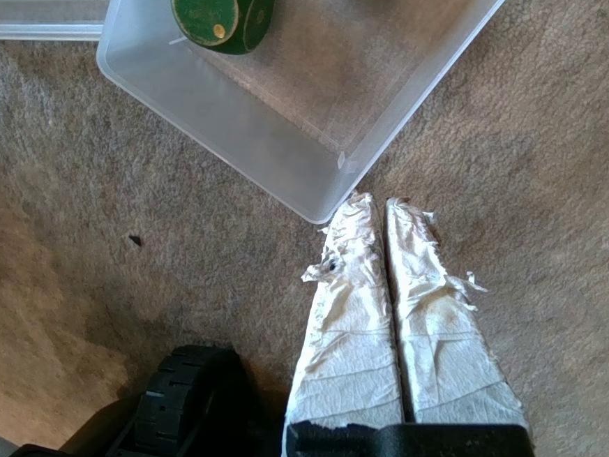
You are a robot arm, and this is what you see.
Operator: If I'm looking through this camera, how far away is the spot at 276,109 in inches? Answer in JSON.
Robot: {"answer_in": 14.4}
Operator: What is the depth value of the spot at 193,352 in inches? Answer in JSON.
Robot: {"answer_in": 20.5}
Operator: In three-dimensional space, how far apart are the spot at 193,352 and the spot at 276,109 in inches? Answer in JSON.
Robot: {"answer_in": 11.9}
